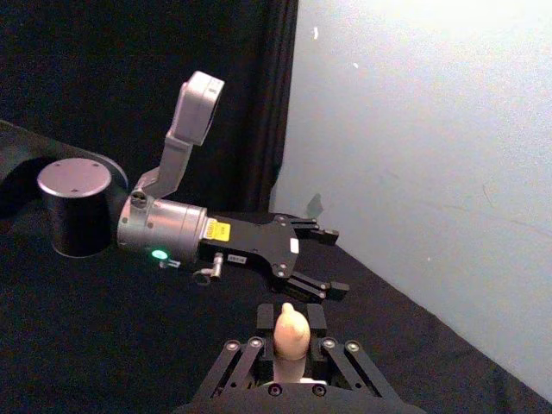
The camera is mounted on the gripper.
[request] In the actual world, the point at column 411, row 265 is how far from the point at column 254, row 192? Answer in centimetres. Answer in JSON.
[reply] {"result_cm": 52.8}
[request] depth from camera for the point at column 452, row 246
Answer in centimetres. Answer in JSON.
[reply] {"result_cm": 49.9}
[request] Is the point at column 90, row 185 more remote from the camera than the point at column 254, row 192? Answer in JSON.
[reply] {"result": false}
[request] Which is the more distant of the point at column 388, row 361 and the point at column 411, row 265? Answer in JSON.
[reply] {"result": "point at column 411, row 265"}
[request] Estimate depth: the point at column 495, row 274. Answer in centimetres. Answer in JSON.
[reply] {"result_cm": 44.3}
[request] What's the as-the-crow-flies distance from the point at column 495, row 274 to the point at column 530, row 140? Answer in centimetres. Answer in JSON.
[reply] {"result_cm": 17.5}
